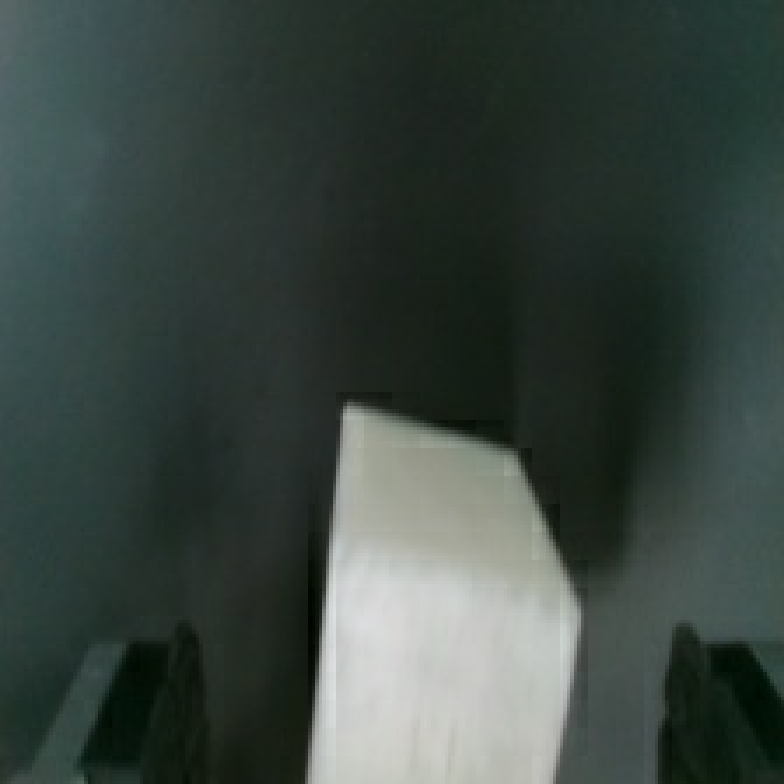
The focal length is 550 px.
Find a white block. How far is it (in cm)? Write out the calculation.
Pixel: (439, 596)
Endpoints: (327, 593), (578, 616)
Apparent size = sqrt((578 - 327)^2 + (616 - 593)^2) = 252 px
Real size: about 3.0 cm
Distance from the camera = focal length * real size / apparent size = 550 * 3.0 / 252 = 6.5 cm
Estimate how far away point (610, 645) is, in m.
0.101
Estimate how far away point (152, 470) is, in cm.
9.1
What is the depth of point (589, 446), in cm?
9.6
